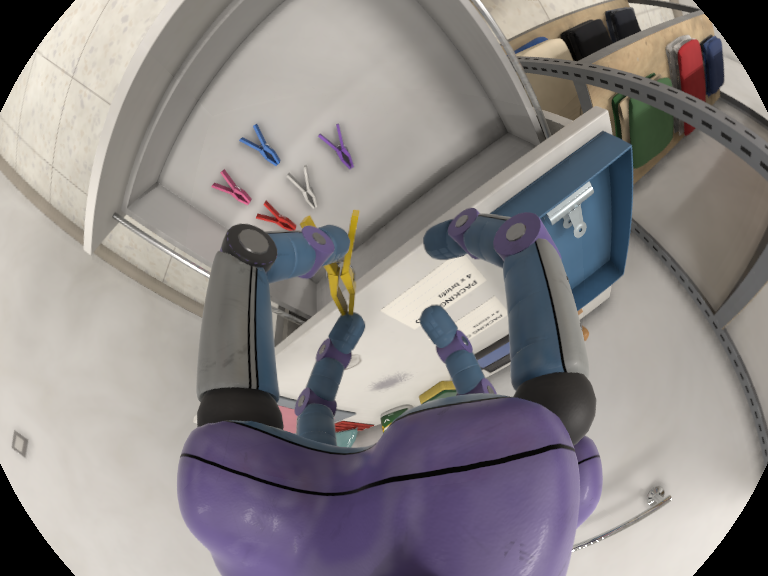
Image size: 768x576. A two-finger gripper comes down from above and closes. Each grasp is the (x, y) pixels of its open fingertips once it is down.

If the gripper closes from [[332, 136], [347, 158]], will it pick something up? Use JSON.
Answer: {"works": false, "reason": "finger_hits_object"}

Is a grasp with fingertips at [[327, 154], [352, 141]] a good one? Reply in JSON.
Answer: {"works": true}

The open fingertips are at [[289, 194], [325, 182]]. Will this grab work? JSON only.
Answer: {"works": true}

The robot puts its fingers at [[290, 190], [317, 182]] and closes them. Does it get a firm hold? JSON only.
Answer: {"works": true}

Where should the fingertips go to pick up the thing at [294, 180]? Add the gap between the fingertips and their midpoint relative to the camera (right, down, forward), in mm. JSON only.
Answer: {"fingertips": [[290, 190], [318, 183]], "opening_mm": 48, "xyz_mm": [-132, -168, 387]}

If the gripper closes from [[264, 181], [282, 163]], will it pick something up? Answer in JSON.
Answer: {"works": false, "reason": "slips"}

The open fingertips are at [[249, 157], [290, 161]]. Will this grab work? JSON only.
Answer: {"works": true}

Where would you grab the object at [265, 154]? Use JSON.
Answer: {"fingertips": [[254, 156], [273, 137]]}

